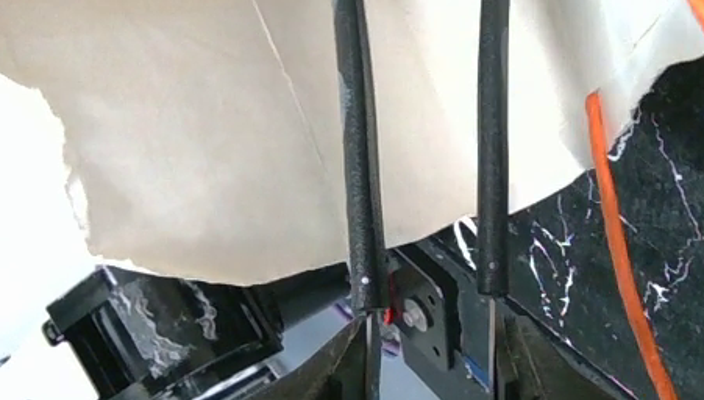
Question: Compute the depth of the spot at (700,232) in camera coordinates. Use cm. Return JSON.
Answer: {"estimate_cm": 17.0}

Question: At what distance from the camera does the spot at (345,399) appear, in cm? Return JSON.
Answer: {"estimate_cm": 12.1}

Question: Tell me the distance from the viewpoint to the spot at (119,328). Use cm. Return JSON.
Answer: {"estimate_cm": 33.3}

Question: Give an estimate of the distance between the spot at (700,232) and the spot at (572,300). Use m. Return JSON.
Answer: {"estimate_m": 0.073}

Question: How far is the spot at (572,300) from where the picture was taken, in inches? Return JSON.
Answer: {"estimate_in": 9.3}

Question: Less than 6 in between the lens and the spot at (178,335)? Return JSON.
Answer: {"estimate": false}

